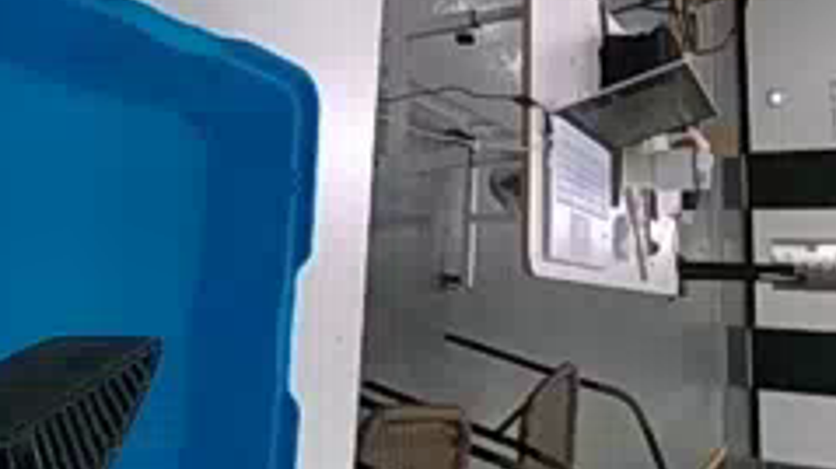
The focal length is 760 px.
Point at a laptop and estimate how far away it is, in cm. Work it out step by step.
Position in the image: (648, 106)
Opposite edges: (546, 242), (669, 64)
Apparent span = sqrt((669 - 546)^2 + (242 - 64)^2) = 216 px
True span ≈ 34.5 cm
Depth = focal length * true span / apparent span = 760 * 34.5 / 216 = 121.4 cm
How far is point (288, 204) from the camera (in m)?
0.47
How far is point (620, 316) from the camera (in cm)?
428.9
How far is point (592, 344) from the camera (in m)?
3.78
